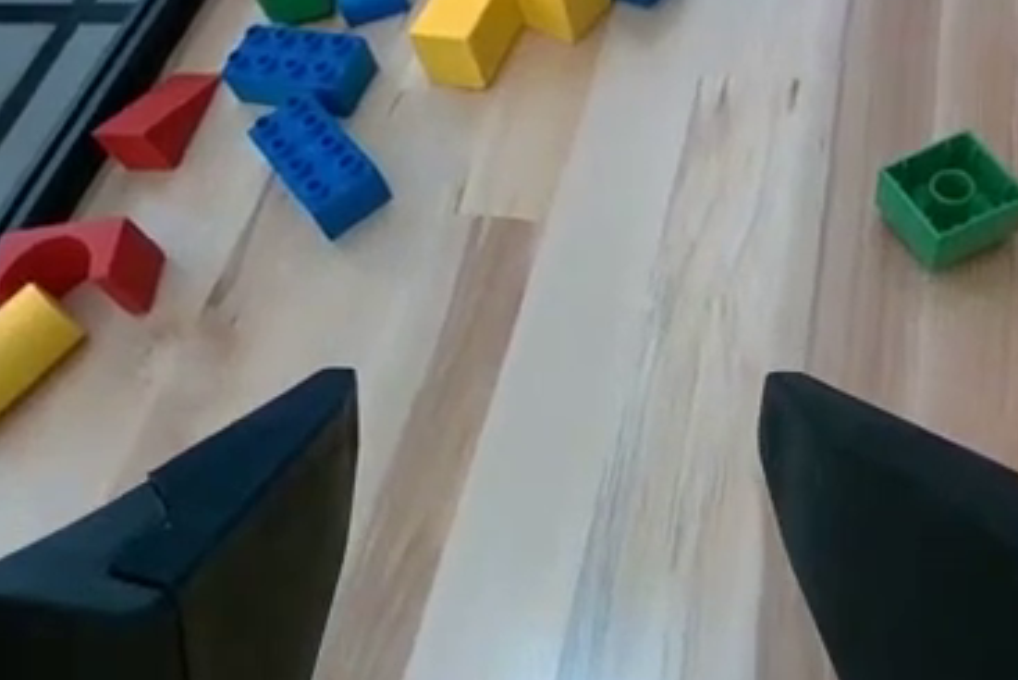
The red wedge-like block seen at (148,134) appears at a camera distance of 39.5 centimeters.
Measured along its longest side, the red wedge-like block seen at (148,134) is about 5.6 centimeters.
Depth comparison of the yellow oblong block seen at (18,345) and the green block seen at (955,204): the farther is the yellow oblong block.
